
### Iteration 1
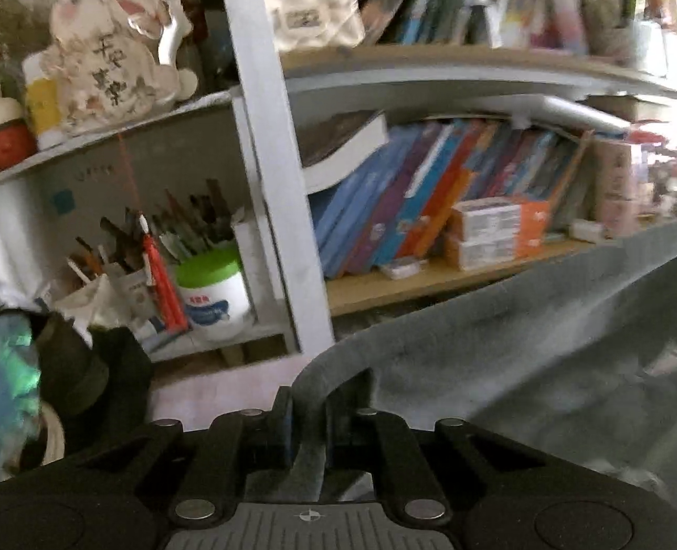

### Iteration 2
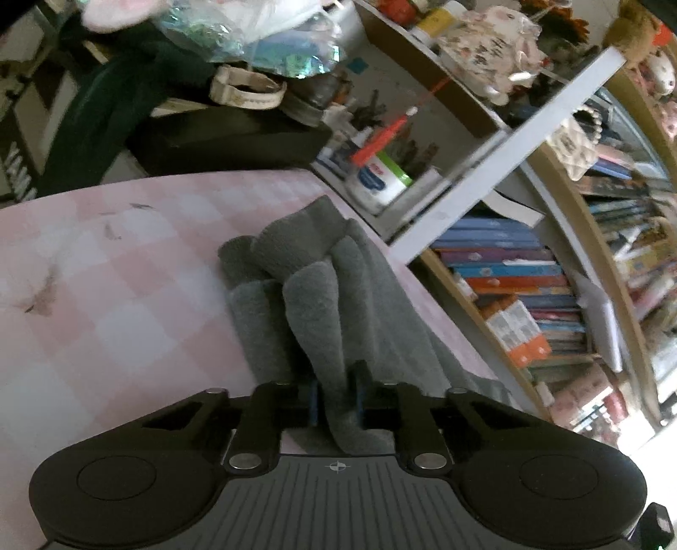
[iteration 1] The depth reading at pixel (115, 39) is 28.2 cm.
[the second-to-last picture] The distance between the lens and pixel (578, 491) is 5.6 cm.
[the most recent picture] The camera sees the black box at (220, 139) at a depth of 25.5 cm.
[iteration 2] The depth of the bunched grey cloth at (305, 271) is 13.4 cm.
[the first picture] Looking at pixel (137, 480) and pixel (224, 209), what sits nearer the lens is pixel (137, 480).
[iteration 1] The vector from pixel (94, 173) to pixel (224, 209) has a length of 27.7 cm.
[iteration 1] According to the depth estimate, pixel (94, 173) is 58.9 cm from the camera.
